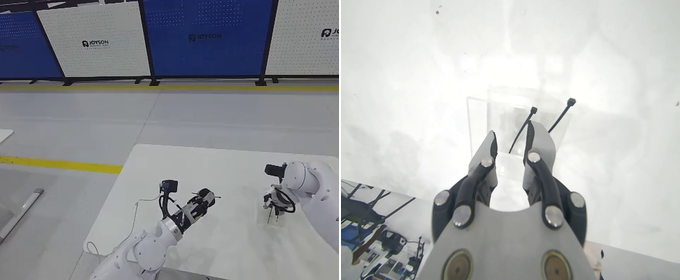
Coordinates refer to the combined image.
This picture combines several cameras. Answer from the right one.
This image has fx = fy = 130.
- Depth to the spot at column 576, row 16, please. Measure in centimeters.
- About 9.6 centimeters from the camera.
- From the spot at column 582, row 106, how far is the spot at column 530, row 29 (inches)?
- roughly 3.5 inches
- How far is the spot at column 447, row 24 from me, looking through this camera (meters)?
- 0.116 meters.
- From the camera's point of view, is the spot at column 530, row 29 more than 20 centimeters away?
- no
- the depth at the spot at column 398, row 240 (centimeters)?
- The camera is 320.0 centimeters from the spot at column 398, row 240.
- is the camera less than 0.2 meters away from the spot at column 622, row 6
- yes
